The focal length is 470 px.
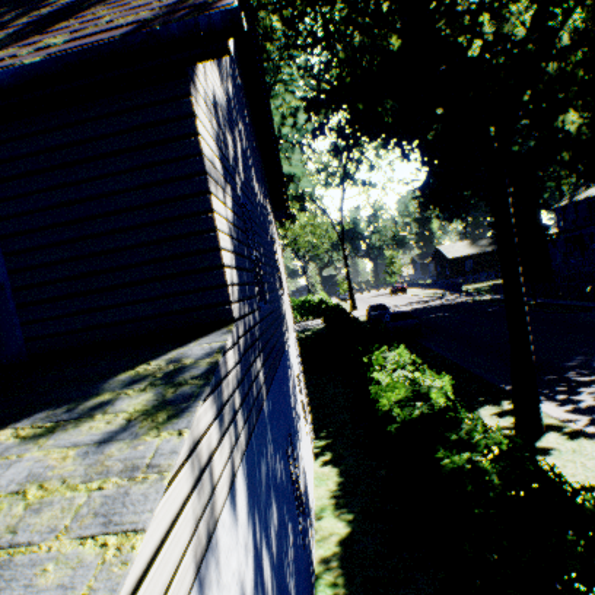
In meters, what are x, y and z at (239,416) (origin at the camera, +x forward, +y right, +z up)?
(3.66, -0.48, -0.97)

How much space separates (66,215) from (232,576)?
3.43 m

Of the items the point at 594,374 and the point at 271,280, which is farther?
the point at 594,374

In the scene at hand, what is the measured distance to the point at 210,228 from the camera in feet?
13.9

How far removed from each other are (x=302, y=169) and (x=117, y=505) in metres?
15.7

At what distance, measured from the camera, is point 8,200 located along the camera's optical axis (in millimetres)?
4261

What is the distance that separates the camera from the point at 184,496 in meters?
2.05

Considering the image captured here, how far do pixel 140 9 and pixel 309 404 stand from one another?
15.4 metres

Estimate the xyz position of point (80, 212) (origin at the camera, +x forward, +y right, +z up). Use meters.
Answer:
(4.25, -2.02, 0.78)

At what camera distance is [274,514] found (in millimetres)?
4464

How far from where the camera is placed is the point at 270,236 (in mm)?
10901

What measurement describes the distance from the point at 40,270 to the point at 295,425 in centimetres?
562

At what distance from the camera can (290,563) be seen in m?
4.92

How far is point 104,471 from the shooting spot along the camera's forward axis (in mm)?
2032

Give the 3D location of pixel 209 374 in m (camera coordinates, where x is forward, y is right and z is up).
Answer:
(3.06, -0.60, -0.52)

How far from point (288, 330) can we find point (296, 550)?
613 centimetres

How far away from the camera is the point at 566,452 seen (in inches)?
411

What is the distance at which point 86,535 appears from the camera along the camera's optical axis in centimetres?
160

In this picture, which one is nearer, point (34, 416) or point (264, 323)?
point (34, 416)

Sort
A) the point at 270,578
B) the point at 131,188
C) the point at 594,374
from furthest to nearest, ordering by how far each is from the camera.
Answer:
the point at 594,374
the point at 131,188
the point at 270,578

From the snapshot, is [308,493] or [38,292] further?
[308,493]

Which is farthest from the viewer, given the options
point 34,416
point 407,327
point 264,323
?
point 407,327

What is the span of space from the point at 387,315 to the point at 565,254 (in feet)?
119
